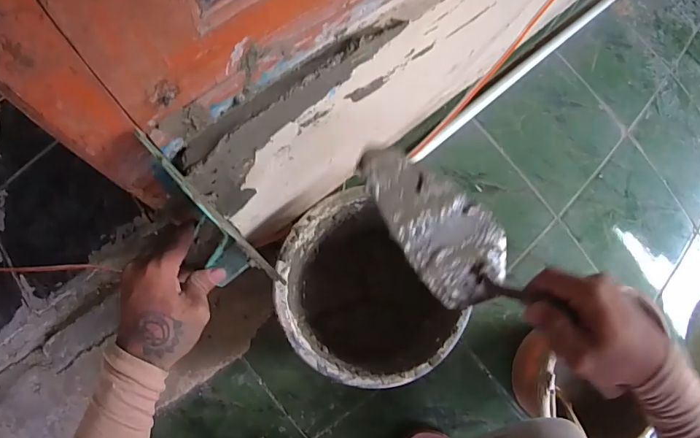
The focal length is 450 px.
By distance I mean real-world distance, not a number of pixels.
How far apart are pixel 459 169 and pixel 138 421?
2.243ft

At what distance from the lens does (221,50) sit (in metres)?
0.25

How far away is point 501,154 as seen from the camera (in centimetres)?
83.2

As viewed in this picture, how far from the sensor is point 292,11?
266 millimetres

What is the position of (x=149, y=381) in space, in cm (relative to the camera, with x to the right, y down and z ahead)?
(-15.7, 13.4, 31.6)

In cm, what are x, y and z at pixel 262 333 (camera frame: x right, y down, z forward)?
(-14.4, 19.4, 72.6)

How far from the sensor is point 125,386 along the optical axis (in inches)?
11.99

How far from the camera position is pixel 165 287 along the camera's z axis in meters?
0.33

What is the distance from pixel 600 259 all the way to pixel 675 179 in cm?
31.2

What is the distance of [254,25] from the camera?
0.25m

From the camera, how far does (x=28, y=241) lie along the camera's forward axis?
0.70 m

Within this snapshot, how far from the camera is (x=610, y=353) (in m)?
0.28

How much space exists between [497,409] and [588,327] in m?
0.51

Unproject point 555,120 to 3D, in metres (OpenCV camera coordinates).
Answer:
(0.438, -0.198, 0.859)

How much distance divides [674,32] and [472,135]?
0.83m

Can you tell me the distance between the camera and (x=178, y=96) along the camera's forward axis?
0.840 feet
